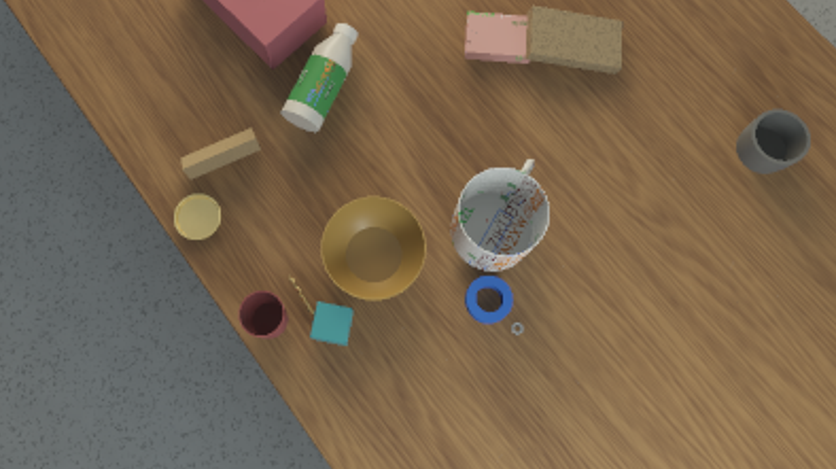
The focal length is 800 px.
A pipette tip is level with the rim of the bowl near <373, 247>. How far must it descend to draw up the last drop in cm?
4.7 cm
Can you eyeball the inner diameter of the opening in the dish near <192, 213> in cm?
5.3 cm
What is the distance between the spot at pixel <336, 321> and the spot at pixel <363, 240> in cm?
10.9 cm
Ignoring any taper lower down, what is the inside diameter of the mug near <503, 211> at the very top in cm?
9.8 cm
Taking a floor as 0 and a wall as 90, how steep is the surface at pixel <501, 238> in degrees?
0°
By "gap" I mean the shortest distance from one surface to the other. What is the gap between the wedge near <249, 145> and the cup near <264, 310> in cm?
17.6 cm
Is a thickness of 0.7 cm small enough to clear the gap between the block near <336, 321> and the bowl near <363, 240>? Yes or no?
yes
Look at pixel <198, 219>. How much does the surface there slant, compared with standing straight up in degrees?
89°
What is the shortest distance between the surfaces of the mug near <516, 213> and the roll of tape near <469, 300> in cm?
0.8 cm
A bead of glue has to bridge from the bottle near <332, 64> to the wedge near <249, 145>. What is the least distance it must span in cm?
4.2 cm
